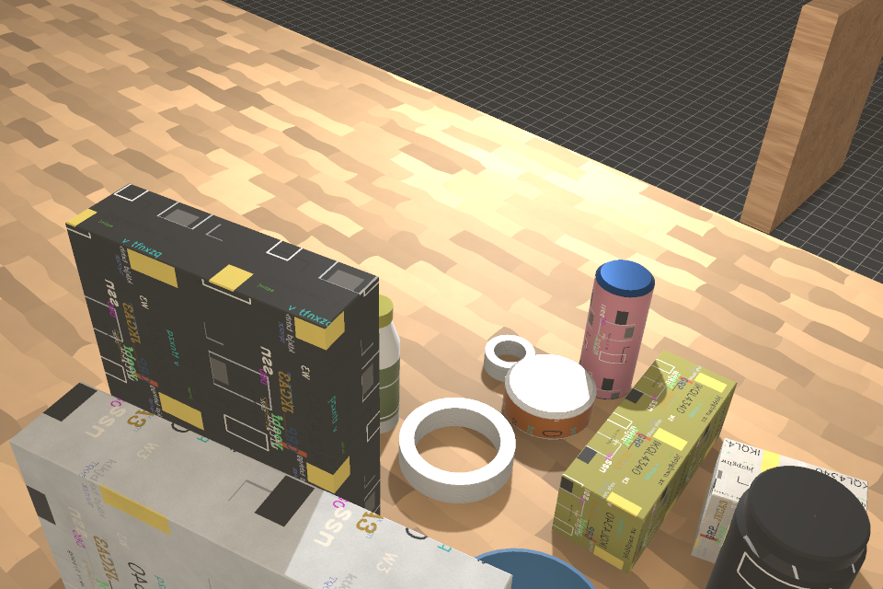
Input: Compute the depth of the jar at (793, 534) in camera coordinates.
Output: 56.7 centimetres
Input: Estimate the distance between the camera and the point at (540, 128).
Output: 257.3 centimetres
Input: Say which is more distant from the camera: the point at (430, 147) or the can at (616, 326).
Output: The point at (430, 147)
